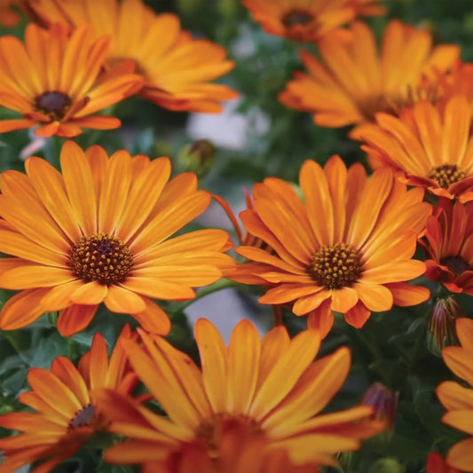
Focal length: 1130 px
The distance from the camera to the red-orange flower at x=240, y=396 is 0.256 m.
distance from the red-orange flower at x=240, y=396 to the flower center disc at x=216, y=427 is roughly 0.010 m
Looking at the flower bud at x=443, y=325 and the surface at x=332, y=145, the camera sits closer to the flower bud at x=443, y=325.
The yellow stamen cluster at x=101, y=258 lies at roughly 0.281 m from the camera.
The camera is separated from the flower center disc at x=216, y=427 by 0.249 m.
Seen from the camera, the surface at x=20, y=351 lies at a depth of 0.306 m.
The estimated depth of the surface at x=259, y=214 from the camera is 0.284 m.
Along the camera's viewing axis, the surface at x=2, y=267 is 0.268 m out.
